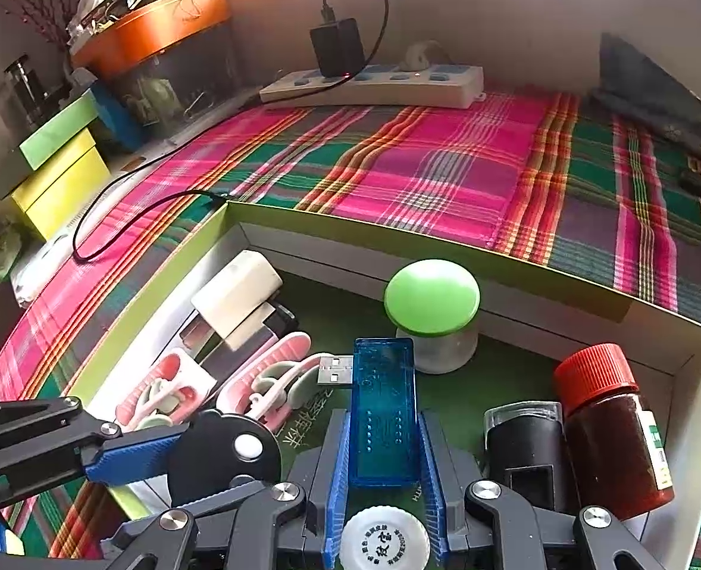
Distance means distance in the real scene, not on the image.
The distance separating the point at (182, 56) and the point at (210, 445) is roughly 559 millimetres.
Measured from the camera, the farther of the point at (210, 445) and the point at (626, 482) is the point at (210, 445).
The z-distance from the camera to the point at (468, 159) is 240 millimetres.
